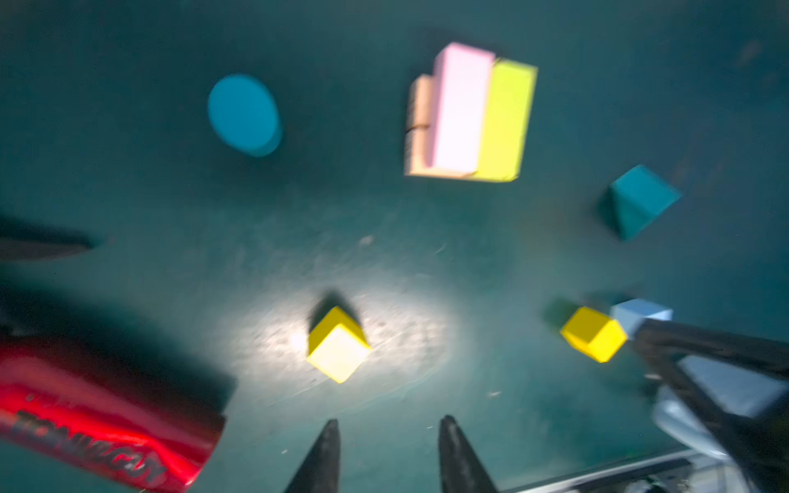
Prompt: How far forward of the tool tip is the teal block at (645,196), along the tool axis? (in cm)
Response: 17.2 cm.

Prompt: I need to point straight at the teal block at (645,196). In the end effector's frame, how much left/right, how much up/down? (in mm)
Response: Right by 219 mm, then up by 39 mm.

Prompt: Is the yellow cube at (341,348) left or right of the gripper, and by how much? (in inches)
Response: Left by 1.1 in.

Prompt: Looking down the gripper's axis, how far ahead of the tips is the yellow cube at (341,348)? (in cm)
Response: 8.0 cm.

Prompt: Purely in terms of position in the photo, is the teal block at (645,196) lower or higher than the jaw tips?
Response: Higher.

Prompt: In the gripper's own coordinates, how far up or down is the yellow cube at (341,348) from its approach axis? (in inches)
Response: Down by 1.3 in.

